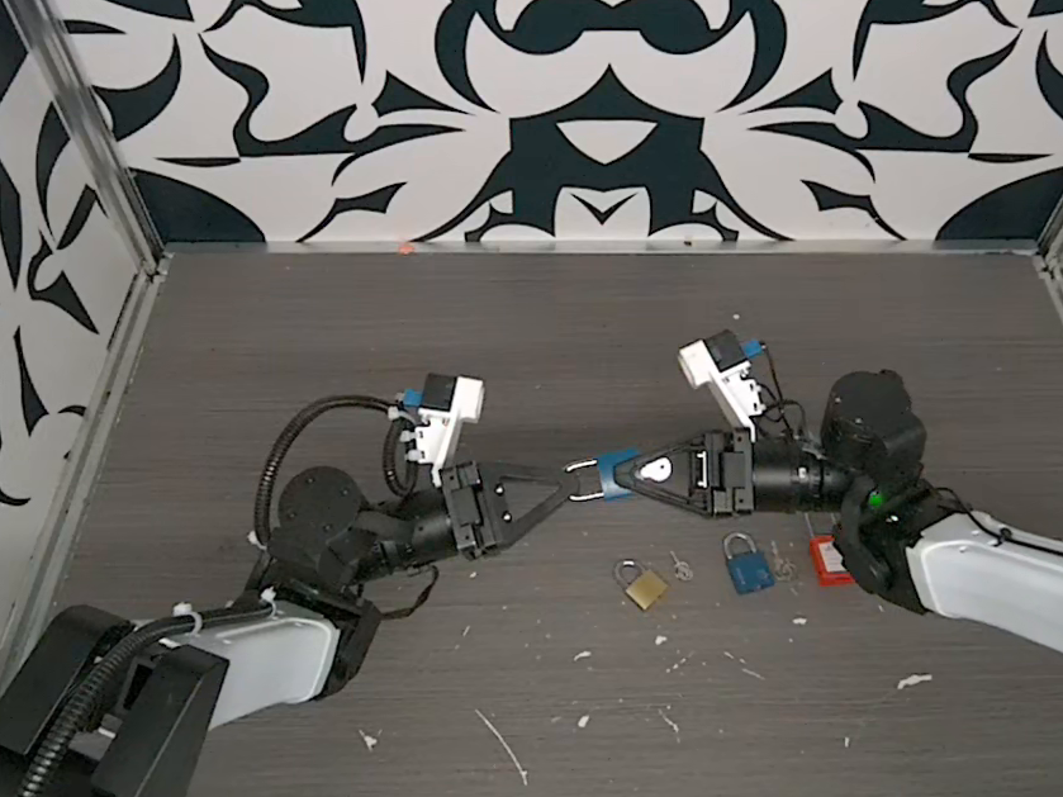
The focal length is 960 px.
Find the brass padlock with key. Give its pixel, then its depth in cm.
(642, 587), 94.7 cm
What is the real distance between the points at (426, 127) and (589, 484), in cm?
56.4
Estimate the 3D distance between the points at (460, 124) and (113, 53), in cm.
38.9
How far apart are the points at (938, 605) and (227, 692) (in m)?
0.457
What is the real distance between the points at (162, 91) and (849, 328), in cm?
86.5
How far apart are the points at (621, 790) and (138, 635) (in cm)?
48.6
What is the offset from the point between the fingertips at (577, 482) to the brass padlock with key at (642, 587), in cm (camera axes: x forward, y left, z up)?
19.0, -6.8, -13.0
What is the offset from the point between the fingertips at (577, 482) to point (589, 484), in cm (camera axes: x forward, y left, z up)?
-0.2, -1.0, -0.2
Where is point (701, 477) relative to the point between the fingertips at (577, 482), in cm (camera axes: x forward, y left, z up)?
-2.0, -9.5, 0.7
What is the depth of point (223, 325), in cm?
120.9
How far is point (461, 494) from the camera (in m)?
0.705
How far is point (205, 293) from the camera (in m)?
1.244
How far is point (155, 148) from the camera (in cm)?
116.1
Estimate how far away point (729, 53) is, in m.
1.076
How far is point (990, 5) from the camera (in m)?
1.032
